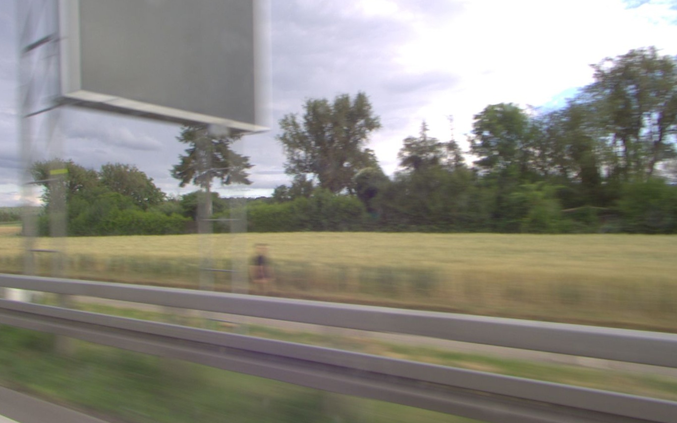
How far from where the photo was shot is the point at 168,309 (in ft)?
15.6

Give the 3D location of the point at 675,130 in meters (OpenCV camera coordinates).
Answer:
(28.52, -6.58, 41.43)

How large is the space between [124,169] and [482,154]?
56.0 metres

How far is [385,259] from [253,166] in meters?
37.1

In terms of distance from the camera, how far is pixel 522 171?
4460 centimetres

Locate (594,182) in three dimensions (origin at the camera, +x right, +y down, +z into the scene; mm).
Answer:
(21051, -2295, 40144)

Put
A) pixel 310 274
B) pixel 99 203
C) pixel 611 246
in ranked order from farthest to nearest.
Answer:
pixel 99 203, pixel 611 246, pixel 310 274

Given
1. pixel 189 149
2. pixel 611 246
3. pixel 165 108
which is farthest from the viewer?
pixel 189 149

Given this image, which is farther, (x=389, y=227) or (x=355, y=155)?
(x=355, y=155)

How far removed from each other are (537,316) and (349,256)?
7679 mm

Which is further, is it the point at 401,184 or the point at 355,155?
the point at 355,155

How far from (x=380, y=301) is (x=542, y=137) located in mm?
41388

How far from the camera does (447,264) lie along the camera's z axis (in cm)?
1537

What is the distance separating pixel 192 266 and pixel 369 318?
9.04 meters

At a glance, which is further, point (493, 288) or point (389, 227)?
point (389, 227)

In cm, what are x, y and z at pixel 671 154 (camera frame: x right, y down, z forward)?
(2567, -421, 3769)

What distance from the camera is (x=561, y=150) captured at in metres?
39.5

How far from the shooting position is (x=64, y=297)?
5.86 m

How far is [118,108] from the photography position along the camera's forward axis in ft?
24.8

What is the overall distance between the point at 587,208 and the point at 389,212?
46.7 feet

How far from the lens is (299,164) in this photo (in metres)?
56.8

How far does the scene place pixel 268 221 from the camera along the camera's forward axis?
44133mm

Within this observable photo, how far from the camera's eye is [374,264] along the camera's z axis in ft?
50.1
